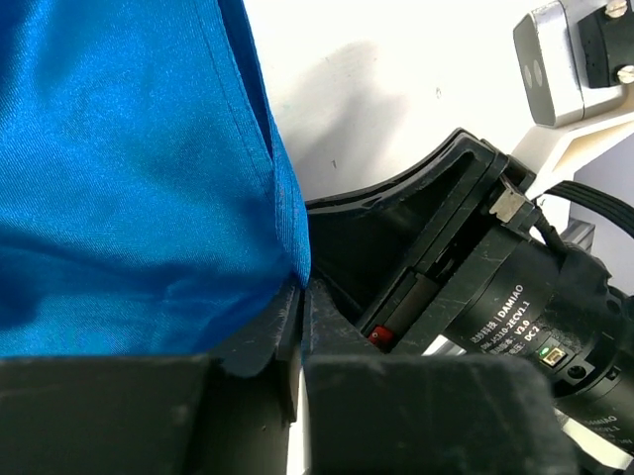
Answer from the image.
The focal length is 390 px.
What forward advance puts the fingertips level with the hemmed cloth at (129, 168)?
about 1.8 inches
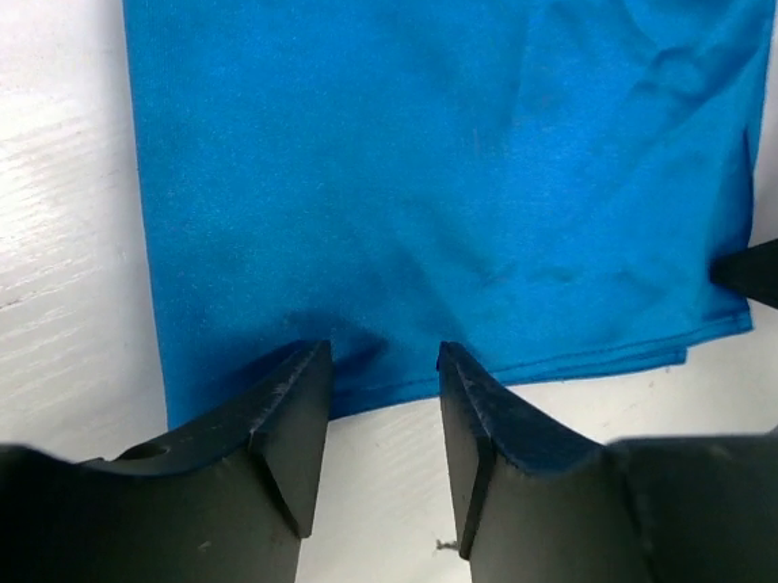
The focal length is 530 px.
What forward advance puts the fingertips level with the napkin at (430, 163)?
about 2.2 inches
